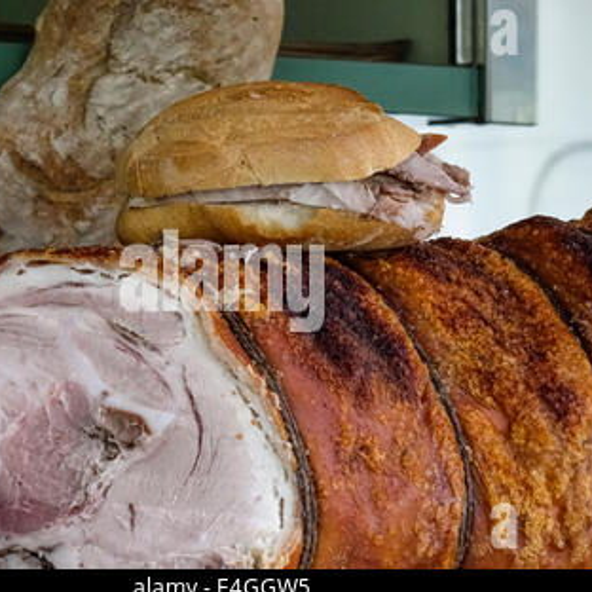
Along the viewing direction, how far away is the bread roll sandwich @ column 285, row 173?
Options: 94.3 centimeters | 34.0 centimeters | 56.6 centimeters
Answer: 94.3 centimeters
